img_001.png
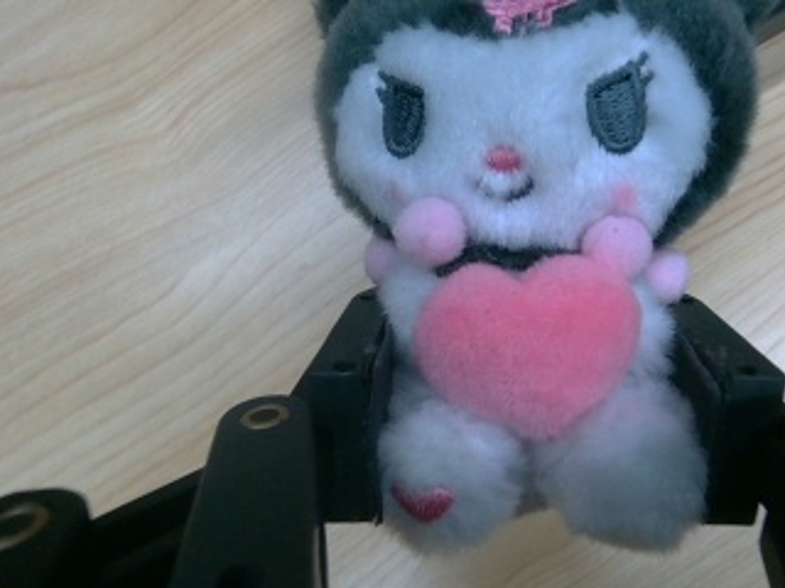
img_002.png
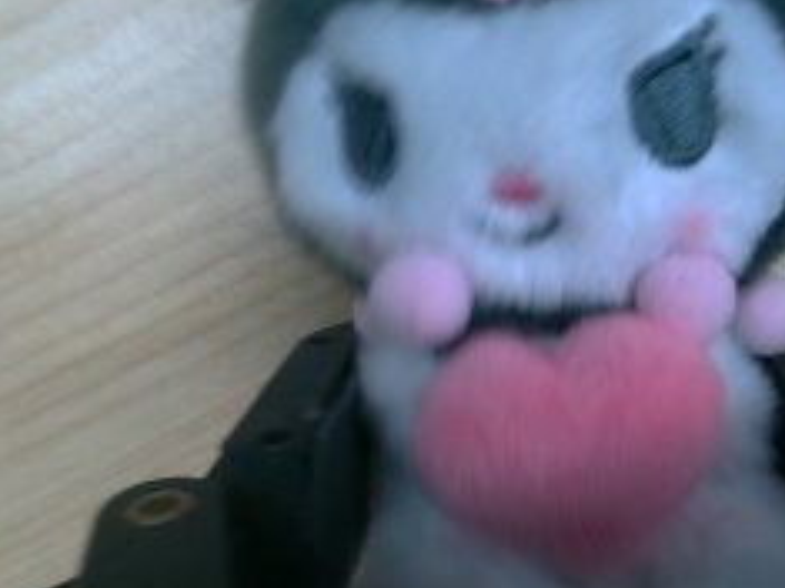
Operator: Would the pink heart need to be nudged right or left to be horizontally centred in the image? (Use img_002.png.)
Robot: left
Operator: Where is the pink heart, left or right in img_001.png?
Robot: right
